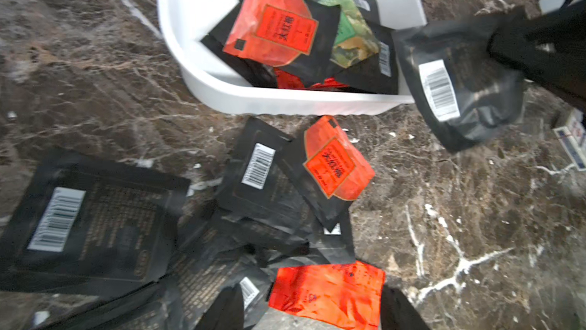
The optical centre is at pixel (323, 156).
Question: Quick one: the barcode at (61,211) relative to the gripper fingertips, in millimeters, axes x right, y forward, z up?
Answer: (-162, 68, 16)

